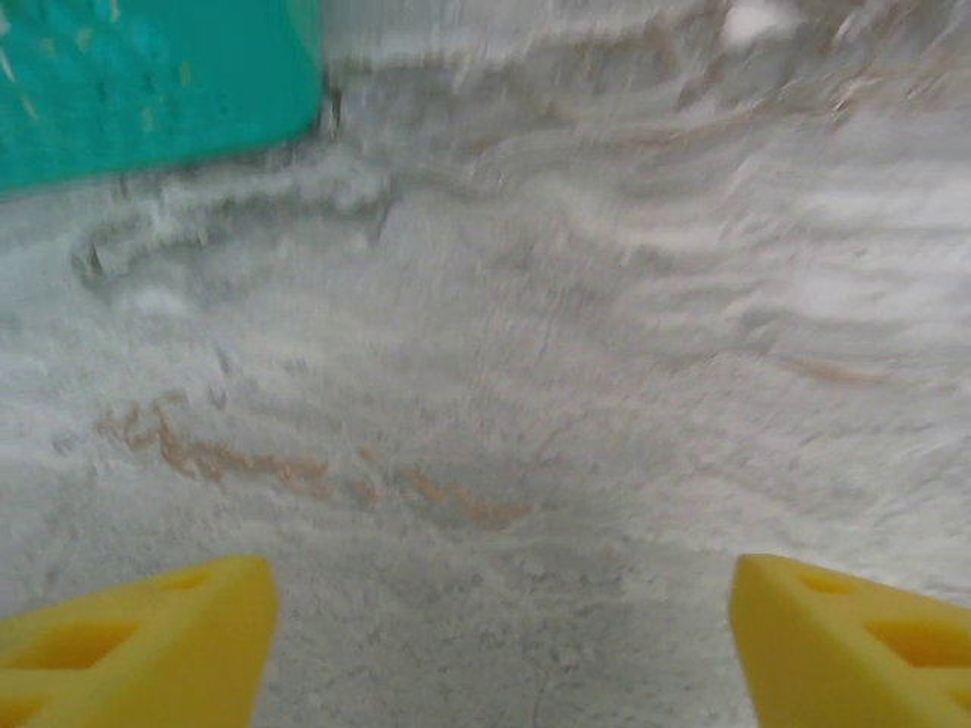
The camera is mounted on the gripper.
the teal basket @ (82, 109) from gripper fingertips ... 16.2 centimeters
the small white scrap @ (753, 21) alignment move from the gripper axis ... right by 7.7 centimeters and up by 8.9 centimeters
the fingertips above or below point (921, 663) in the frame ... above
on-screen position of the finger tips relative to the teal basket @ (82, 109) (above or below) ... below
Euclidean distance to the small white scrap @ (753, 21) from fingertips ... 18.2 centimeters
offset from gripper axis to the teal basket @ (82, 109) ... left by 11.1 centimeters and up by 6.5 centimeters
